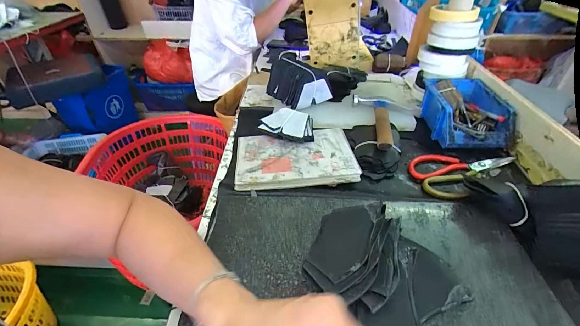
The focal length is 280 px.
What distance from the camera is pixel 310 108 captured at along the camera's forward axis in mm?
607

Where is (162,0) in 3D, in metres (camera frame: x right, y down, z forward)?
(-0.857, -1.093, 1.912)

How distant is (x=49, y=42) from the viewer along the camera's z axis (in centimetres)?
156.5

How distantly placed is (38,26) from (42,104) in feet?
1.616

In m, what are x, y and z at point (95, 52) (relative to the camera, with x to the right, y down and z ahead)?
(-1.266, -0.719, 1.852)

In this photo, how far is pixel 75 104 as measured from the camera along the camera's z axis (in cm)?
144.9

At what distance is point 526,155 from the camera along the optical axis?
480 millimetres

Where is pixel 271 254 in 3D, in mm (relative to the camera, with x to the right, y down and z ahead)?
(-23, 113, 352)

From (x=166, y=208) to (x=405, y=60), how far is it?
2.465 feet

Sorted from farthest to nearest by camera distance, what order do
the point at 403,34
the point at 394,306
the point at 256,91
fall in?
the point at 403,34, the point at 256,91, the point at 394,306

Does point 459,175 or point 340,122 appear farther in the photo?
point 340,122

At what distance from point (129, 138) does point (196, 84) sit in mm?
374

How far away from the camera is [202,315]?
8.26 inches

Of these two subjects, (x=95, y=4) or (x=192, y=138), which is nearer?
(x=192, y=138)

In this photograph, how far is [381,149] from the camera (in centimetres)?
48.7

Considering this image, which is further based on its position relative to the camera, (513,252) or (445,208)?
(445,208)

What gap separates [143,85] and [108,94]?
263 mm

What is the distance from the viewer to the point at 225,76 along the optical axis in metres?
1.153

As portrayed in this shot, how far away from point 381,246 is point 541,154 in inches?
13.71

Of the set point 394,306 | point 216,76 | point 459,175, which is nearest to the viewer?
point 394,306

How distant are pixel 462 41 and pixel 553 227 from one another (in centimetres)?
41.3

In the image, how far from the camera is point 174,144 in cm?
114.4

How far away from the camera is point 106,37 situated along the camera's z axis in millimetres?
1920
